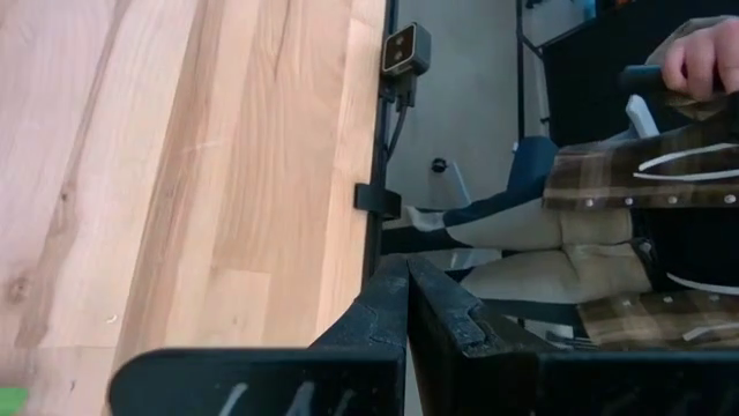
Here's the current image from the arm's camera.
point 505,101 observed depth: 217.2cm
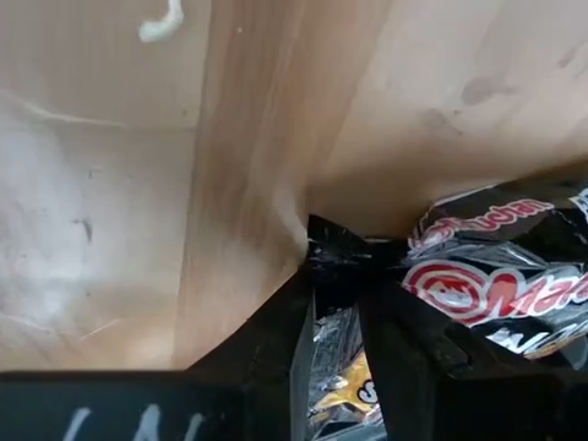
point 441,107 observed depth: 8.5cm
